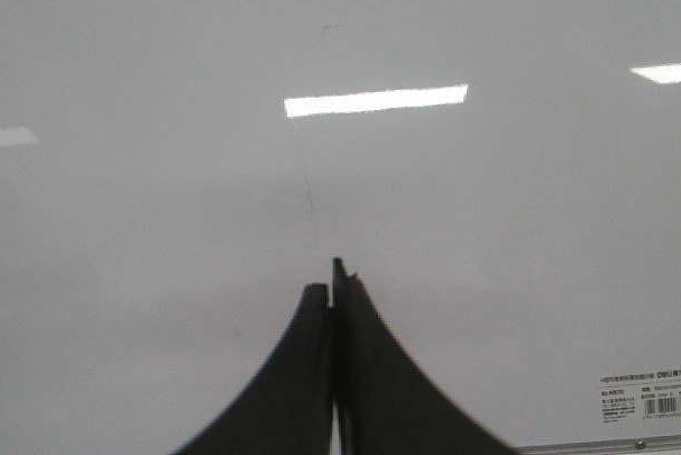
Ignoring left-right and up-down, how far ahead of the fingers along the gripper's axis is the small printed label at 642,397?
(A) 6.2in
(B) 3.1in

(A)

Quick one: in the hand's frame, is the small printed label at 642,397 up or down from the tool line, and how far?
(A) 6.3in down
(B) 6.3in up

(A)

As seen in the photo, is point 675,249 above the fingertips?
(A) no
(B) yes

(B)

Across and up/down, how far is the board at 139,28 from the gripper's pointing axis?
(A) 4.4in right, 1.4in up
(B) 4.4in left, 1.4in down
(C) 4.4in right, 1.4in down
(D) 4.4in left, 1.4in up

(D)

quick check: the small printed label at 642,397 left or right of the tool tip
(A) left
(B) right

(B)

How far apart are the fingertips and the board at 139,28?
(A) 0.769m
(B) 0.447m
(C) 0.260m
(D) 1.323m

(C)

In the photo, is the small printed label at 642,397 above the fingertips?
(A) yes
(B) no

(B)

